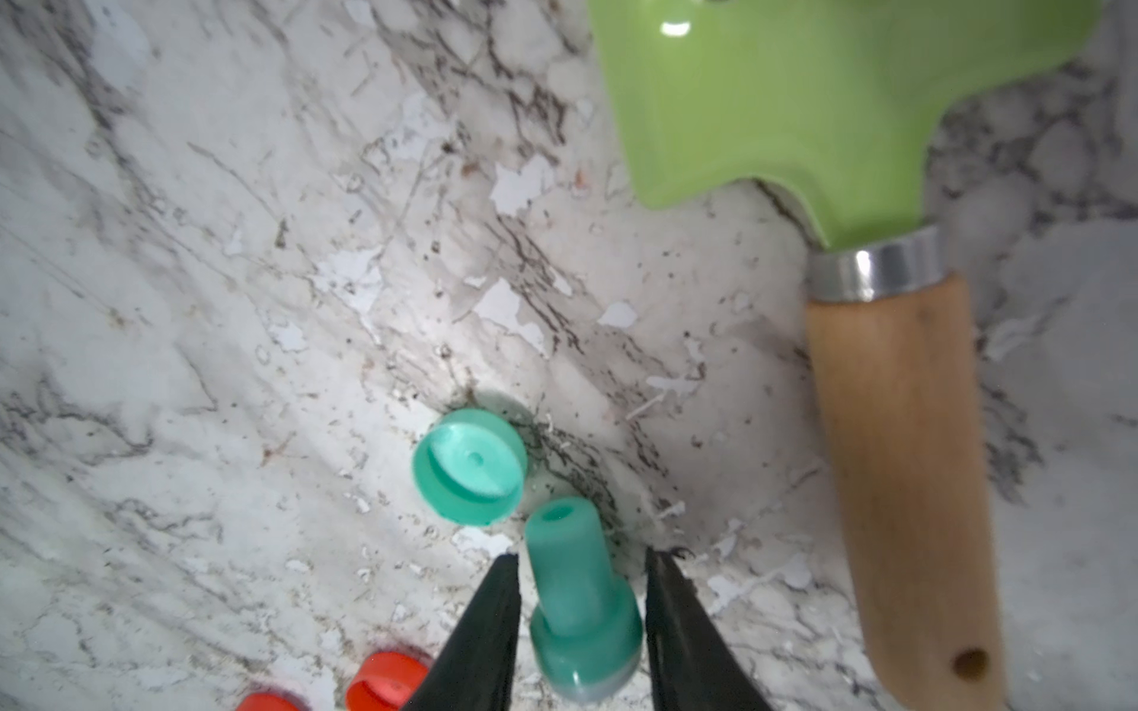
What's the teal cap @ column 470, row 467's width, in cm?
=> 2.6 cm
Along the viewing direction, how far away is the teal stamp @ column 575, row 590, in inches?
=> 3.4 in
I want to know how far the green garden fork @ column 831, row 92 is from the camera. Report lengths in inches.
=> 2.5 in
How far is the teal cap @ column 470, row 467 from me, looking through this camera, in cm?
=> 9.8 cm
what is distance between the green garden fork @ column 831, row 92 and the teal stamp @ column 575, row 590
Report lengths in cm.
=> 9.8 cm
